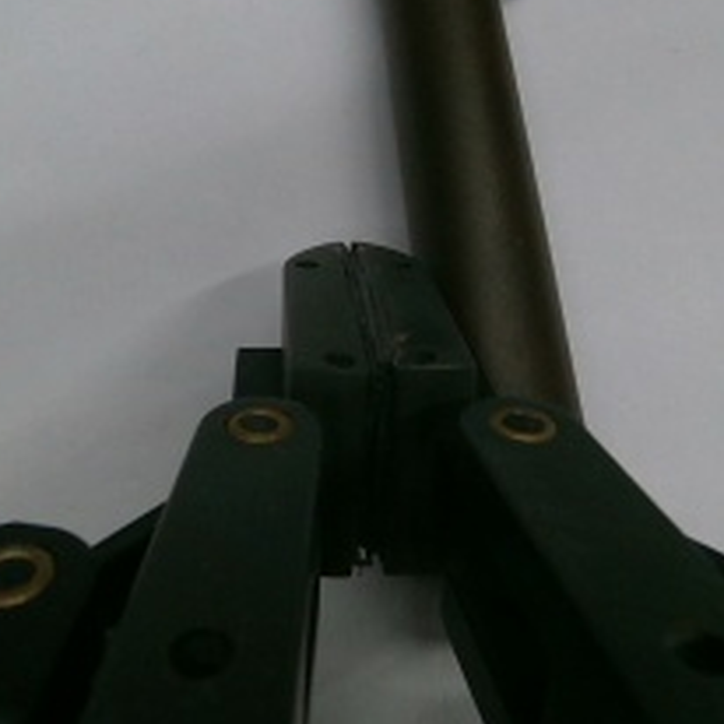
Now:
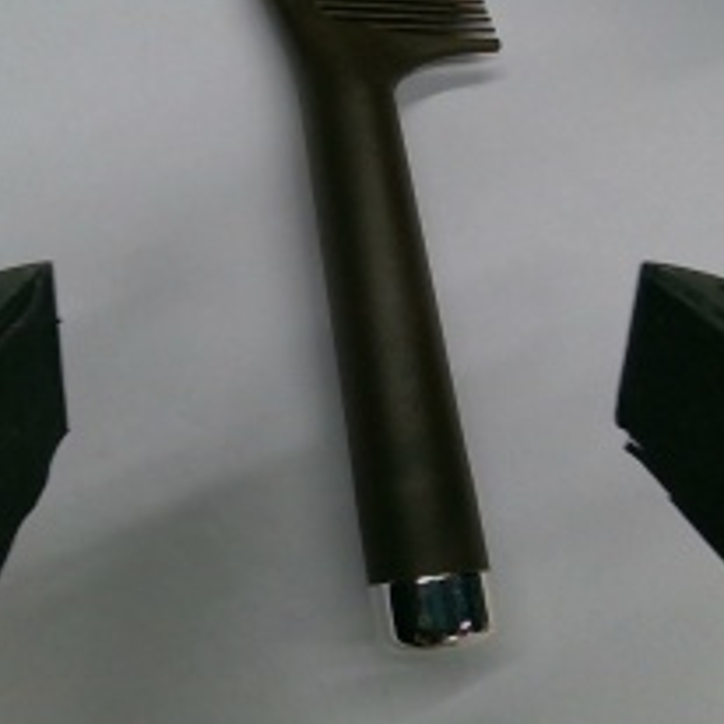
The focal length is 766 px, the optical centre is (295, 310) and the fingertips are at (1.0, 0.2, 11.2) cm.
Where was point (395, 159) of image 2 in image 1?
[495, 55]
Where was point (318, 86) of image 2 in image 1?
out of view
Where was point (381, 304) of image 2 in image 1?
[475, 224]
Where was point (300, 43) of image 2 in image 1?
out of view
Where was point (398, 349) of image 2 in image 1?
[497, 272]
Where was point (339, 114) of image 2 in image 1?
out of view
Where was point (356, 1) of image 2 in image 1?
out of view
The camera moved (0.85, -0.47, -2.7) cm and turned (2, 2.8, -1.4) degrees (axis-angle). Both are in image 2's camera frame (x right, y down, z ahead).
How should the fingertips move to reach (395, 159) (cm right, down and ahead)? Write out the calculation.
In image 1: (495, 55)
Lens distortion: small
With the camera's turn undone = (495, 55) rotated by (-2, -2.8, 1.4) degrees = (459, 91)
Parallax in y = 91 - 159 = -68 px
Pixels from centre = 91 - 310 = -219 px
Depth = (focal length * move down - pixels from centre * move ahead) / parallax = (766 * (-0.47) - (-219) * (-2.7)) / (-68) = (-360.02 - 591.3) / (-68) = -951.32 / (-68) = 14.0 cm
Right of the camera = (x - centre x) * depth / focal length = (395 - 295) * 14.0 / 766 = 1.8 cm
Down from the camera = (y - centre y) * depth / focal length = (159 - 310) * 14.0 / 766 = -2.8 cm
Offset = (right, down, depth) - fingertips = (1.8, -2.8, 14.0) - (1.0, 0.2, 11.2) = (0.8, -3.0, 2.8) cm
Between the fingers? no
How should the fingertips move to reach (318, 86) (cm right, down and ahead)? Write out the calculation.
In image 1: out of view, so can't triangulate
Depth ≈ 14.9 cm
Right of the camera = (x - centre x) * depth / focal length = (318 - 295) * 14.9 / 766 = 0.4 cm
Down from the camera = (y - centre y) * depth / focal length = (86 - 310) * 14.9 / 766 = -4.4 cm
Offset = (right, down, depth) - fingertips = (0.4, -4.4, 14.9) - (1.0, 0.2, 11.2) = (-0.6, -4.6, 3.7) cm
Between the fingers? no
